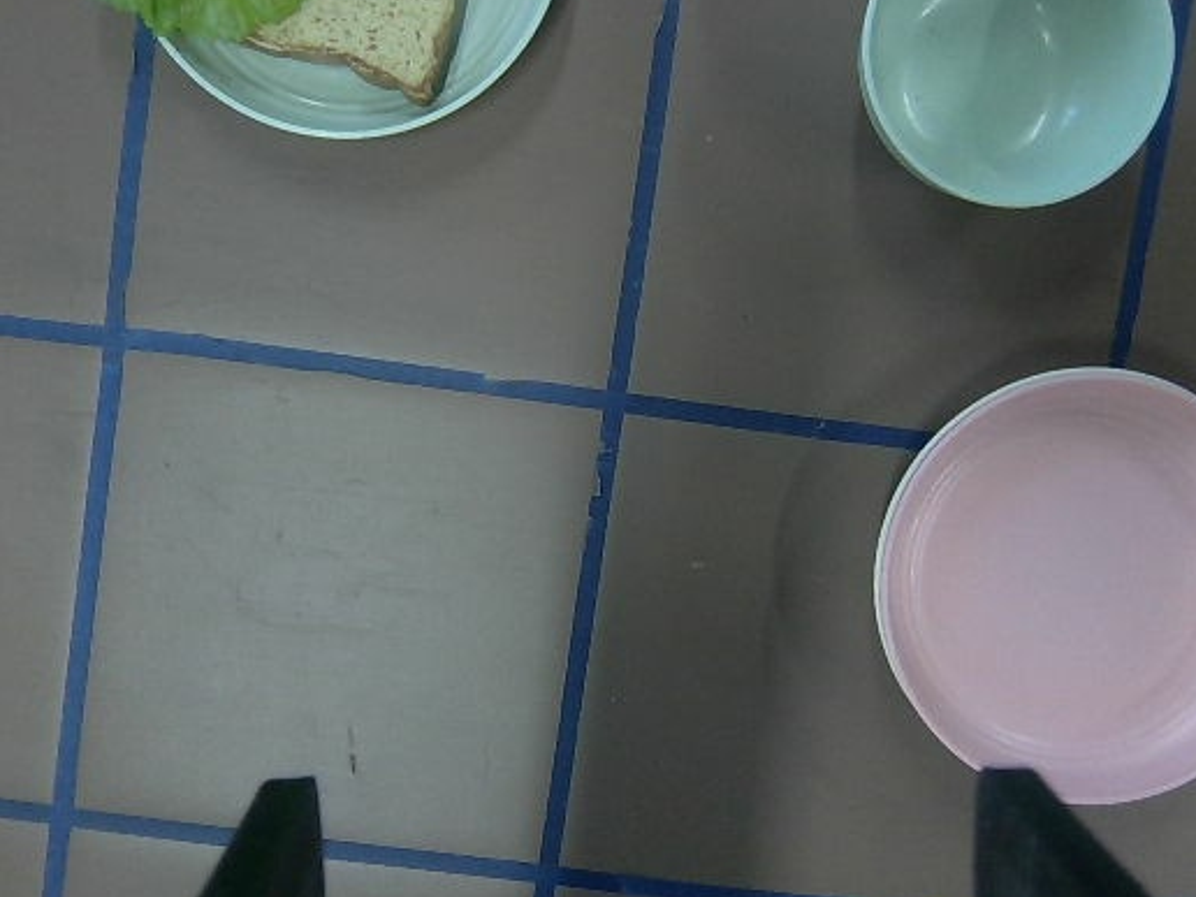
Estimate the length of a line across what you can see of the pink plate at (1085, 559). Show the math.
Real size ~ 20.9 cm
Opposite edges: (1084, 369), (1084, 803)
Size in the image = 803 - 369 = 434 px
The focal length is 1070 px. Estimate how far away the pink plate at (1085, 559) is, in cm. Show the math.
Depth = focal length * real size / size in the image = 1070 * 20.9 / 434 = 51.5 cm
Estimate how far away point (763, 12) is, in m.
0.51
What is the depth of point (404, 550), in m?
0.53
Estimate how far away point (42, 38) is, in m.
0.51
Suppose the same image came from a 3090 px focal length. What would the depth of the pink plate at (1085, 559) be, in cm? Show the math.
Depth = focal length * real size / size in the image = 3090 * 20.9 / 434 = 148.8 cm
